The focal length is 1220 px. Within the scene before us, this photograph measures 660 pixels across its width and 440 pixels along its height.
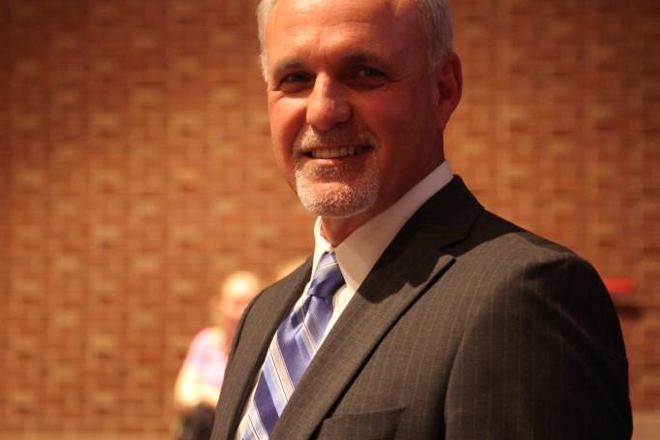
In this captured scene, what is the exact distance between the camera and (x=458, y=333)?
1497 mm

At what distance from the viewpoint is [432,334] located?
1.52m

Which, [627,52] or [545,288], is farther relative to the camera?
[627,52]

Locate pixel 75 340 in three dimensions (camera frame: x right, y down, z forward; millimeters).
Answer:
(-1679, 795, 8031)

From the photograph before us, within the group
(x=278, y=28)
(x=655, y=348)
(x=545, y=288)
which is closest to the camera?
(x=545, y=288)

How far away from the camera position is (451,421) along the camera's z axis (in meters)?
1.45

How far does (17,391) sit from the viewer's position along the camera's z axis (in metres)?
8.06

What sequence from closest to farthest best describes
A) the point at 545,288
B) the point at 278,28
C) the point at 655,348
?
the point at 545,288
the point at 278,28
the point at 655,348

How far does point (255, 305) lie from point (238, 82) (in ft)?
19.6

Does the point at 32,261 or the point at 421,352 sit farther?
the point at 32,261

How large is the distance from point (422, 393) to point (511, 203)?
6.18 m

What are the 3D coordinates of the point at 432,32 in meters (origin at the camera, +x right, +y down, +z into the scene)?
(0.15, -0.27, 1.78)

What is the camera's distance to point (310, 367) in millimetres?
1630

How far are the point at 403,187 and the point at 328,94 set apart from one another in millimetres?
175

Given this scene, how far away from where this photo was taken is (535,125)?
760 centimetres

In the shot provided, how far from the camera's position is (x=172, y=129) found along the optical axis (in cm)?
802

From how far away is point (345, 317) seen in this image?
1.65 metres

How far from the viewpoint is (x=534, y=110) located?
25.0 ft

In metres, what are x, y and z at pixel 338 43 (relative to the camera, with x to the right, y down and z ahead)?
(0.01, -0.24, 1.68)

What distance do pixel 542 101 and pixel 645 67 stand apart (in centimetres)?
66

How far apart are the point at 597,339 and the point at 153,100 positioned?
6753mm

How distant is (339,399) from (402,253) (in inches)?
9.5

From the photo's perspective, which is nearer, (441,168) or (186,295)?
(441,168)
